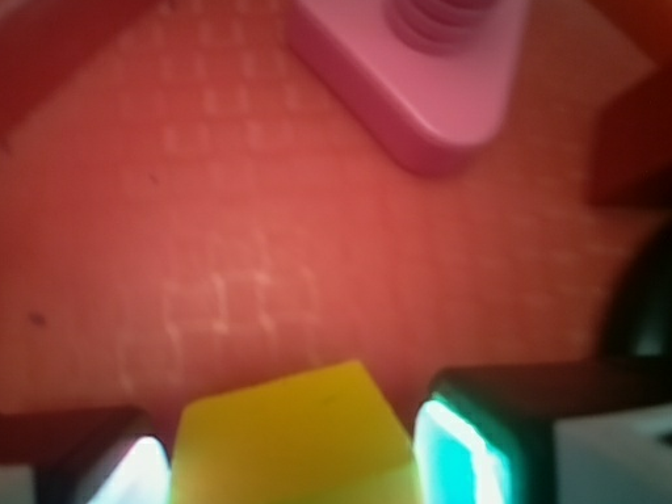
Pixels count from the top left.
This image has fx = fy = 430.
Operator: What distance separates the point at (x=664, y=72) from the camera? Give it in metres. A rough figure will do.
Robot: 0.08 metres
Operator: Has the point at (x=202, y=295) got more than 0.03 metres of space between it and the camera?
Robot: yes
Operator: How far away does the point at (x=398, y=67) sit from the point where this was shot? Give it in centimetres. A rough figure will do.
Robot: 8 centimetres
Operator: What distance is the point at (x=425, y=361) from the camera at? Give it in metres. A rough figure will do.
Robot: 0.08 metres
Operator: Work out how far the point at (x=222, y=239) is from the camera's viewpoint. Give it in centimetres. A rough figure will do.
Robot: 8 centimetres
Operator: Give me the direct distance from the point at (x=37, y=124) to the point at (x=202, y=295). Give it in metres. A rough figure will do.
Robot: 0.05 metres
